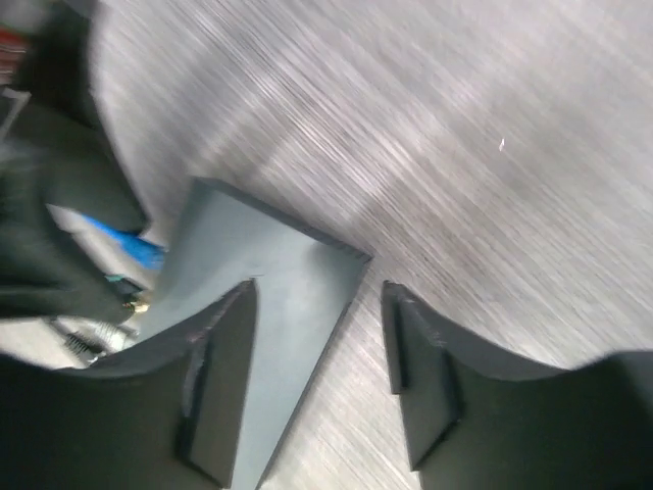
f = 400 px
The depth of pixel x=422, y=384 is 9.7cm.
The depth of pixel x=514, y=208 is 18.6cm.
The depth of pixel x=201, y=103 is 23.3cm.
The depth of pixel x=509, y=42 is 18.0cm.
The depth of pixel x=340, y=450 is 22.5cm.
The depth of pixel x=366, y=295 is 21.2cm.
